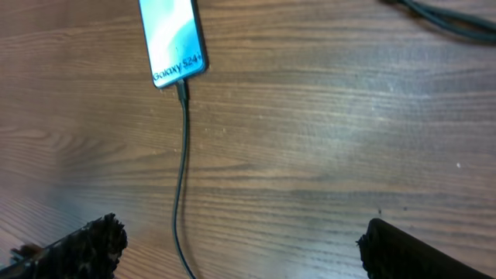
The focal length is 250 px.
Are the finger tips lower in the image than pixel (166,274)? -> no
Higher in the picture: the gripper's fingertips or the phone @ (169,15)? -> the phone @ (169,15)
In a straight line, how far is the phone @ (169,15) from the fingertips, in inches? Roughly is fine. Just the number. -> 11
